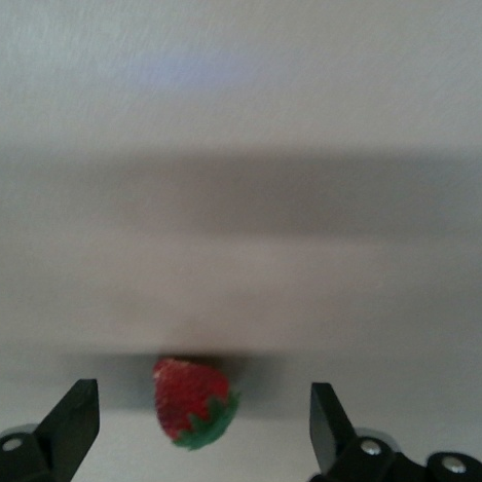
- the strawberry breadth: 31 mm
- camera-to-strawberry distance: 148 mm
